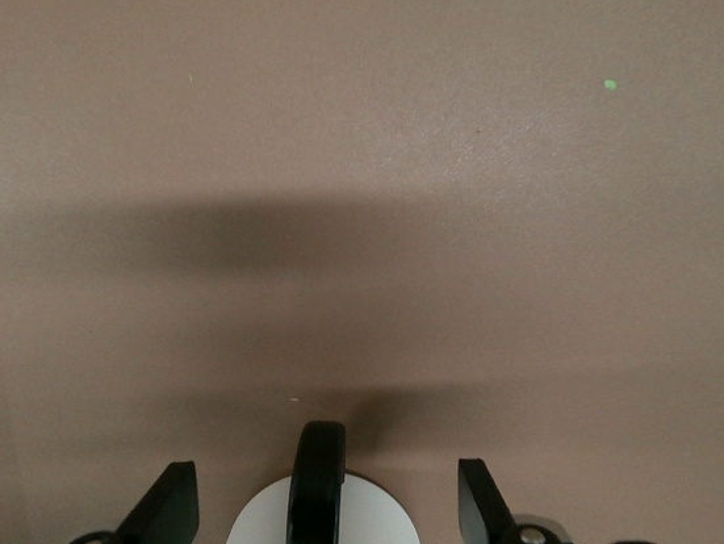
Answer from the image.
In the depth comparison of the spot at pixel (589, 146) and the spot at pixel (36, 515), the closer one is the spot at pixel (589, 146).
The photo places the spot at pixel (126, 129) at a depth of twenty centimetres.
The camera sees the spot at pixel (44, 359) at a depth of twenty-one centimetres.
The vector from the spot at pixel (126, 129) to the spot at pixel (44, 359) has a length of ten centimetres.
